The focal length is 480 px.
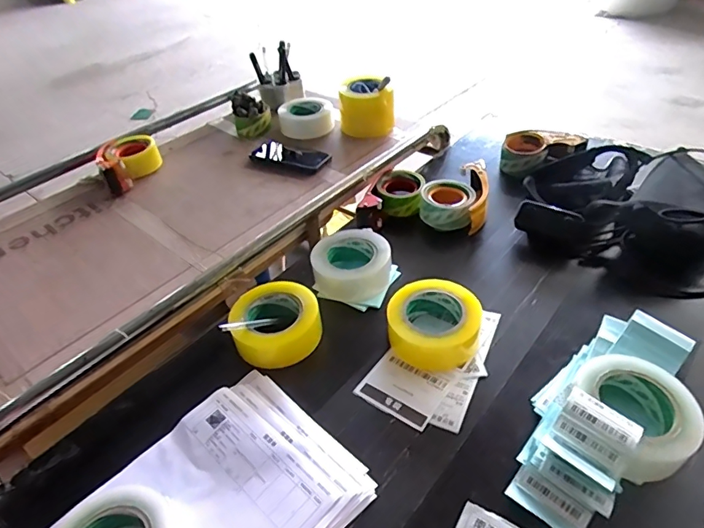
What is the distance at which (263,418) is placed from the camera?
0.542 meters

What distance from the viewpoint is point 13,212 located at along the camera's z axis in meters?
0.604

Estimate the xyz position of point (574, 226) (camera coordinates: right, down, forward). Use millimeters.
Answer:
(330, -55, 717)

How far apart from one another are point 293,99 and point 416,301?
0.512 m

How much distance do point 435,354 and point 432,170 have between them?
460 mm

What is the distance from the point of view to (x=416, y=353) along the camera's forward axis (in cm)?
59.6

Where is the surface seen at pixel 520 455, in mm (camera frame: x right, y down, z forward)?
(179, 204, 514)

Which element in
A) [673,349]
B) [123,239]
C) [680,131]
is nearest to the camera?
[673,349]

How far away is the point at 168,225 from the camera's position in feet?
2.236

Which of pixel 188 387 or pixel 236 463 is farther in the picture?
pixel 188 387

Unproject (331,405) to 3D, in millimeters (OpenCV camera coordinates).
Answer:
(-24, 168, 573)

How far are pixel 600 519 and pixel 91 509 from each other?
18.85 inches

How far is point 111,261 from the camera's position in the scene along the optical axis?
610 millimetres

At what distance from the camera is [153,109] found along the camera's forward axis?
1.324 m

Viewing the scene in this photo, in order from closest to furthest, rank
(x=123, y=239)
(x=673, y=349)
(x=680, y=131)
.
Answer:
(x=673, y=349)
(x=123, y=239)
(x=680, y=131)

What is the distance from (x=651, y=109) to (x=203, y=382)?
2.276 metres

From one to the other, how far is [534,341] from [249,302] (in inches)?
14.65

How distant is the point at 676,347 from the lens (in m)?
0.572

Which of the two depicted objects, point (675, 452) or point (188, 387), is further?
point (188, 387)

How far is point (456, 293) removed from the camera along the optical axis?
64.1 centimetres

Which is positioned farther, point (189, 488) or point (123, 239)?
point (123, 239)

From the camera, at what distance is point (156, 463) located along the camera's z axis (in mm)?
517

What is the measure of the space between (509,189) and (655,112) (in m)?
1.677
